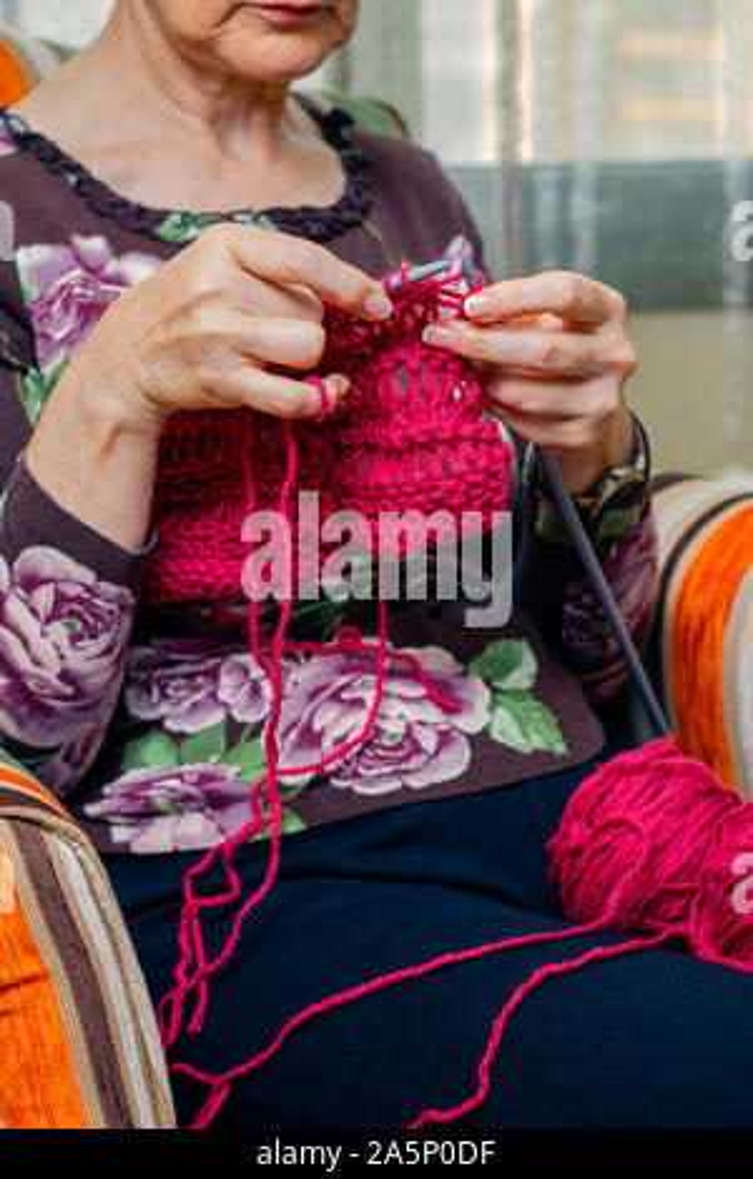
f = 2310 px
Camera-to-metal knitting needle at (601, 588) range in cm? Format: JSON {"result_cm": 128}
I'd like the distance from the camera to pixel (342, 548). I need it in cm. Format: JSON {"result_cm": 123}
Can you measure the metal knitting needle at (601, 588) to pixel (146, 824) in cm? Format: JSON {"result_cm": 28}
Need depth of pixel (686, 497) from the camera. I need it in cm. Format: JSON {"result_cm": 151}
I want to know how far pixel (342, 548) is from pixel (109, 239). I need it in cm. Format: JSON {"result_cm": 22}
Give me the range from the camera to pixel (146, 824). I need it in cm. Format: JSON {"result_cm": 121}
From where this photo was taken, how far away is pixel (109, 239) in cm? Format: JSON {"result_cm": 128}
